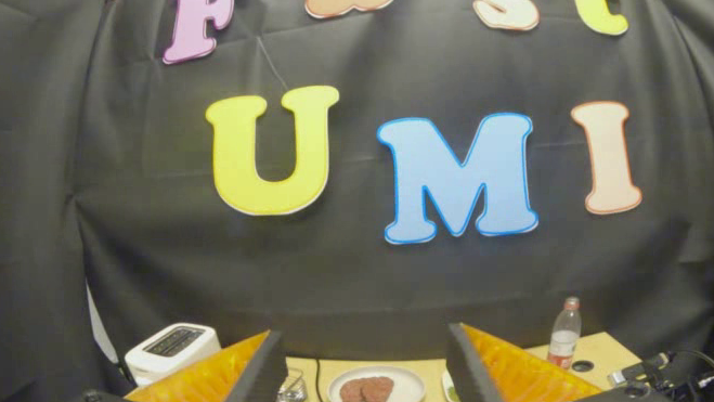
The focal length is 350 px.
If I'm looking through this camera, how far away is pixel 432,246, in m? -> 0.842 meters.
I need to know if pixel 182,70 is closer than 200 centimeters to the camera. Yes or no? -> Yes.
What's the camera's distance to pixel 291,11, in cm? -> 84.6 centimeters.
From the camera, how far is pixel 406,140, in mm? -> 824 millimeters.
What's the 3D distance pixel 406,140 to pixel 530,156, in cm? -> 32.2 centimeters.
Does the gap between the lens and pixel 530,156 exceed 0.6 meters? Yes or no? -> Yes.
